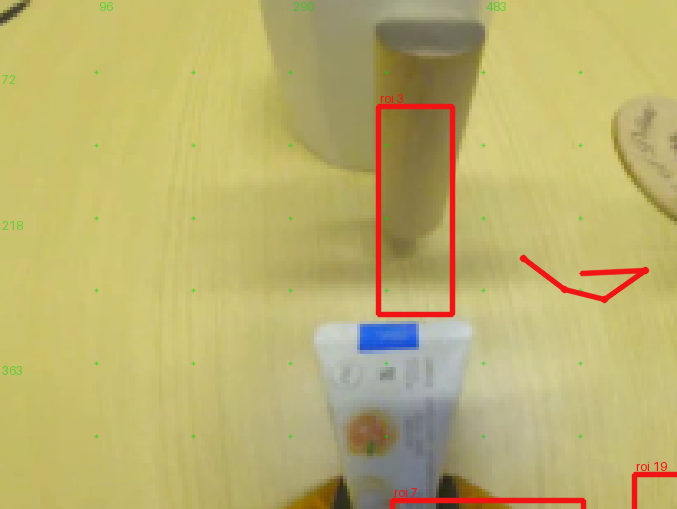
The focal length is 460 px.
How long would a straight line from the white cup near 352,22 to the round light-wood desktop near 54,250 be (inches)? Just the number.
6.6
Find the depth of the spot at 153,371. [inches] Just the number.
6.2
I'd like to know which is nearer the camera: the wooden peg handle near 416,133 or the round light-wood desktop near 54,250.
wooden peg handle
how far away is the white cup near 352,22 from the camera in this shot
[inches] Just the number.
4.5
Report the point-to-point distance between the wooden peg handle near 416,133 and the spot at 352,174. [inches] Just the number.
3.3
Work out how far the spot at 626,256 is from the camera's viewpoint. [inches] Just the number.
6.4
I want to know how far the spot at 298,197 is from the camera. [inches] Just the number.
7.2
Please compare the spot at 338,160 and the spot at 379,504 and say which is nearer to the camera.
spot at 379,504
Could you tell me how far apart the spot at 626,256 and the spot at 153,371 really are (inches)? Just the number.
7.8
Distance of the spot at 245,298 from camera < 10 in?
yes
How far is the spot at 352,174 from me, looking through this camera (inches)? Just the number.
7.4
